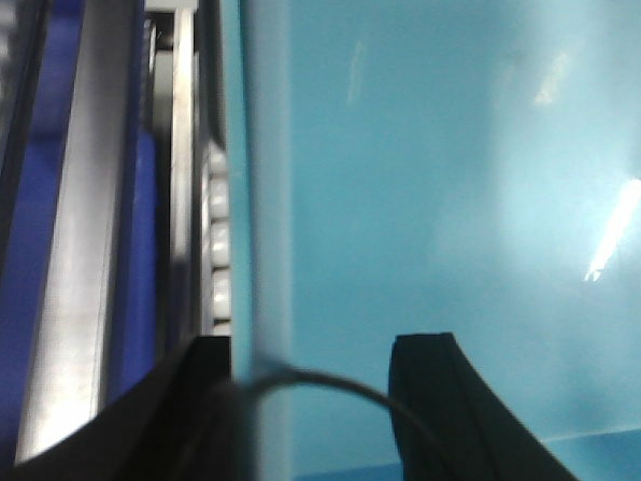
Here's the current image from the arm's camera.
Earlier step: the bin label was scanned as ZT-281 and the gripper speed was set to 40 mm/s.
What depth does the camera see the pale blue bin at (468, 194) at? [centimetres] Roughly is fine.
around 21 centimeters

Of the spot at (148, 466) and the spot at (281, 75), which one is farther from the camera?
the spot at (281, 75)

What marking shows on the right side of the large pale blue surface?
bright white streaks of glare

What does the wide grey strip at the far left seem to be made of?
shiny metal

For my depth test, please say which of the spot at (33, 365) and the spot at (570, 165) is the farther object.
the spot at (33, 365)

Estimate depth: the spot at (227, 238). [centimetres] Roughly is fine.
around 36 centimeters

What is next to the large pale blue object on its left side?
Long silver-grey strips with dark blue areas between them are to its left.

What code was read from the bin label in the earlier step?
The bin label was scanned as ZT-281.

